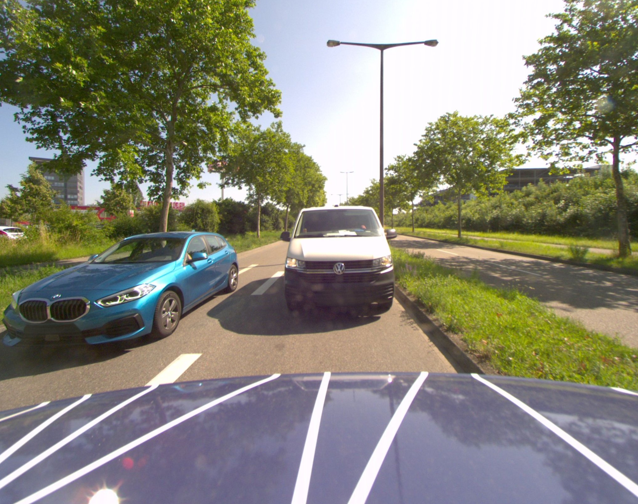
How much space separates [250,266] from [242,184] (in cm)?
1364

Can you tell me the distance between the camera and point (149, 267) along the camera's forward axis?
586cm

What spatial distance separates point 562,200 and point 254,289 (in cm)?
3566

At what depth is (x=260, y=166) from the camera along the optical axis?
25180 millimetres

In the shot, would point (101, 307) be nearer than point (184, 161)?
Yes

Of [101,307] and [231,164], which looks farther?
[231,164]

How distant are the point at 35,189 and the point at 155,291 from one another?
25.0 meters

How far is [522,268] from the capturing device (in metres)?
10.8

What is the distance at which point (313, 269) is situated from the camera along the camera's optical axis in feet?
14.7

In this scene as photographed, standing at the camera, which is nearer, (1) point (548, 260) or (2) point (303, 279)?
(2) point (303, 279)

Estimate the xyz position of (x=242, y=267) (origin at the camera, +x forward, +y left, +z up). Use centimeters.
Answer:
(1176, 307, -60)

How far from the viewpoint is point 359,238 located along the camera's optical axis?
214 inches

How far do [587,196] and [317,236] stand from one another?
33194mm

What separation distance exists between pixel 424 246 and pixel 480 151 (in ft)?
33.9

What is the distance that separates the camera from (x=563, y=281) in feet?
27.5

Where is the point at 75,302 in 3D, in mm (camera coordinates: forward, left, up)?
(3533, 2861, -579)

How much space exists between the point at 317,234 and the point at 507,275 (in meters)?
7.02

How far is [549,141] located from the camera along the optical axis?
13.6 m

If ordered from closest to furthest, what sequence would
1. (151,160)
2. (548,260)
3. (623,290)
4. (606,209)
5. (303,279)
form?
(303,279) < (623,290) < (548,260) < (151,160) < (606,209)

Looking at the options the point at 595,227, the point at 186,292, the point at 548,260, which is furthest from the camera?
the point at 595,227

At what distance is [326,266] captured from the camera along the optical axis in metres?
4.42

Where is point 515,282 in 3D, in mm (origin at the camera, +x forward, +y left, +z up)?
(8267, -5724, -865)

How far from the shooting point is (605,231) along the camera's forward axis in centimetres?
2166
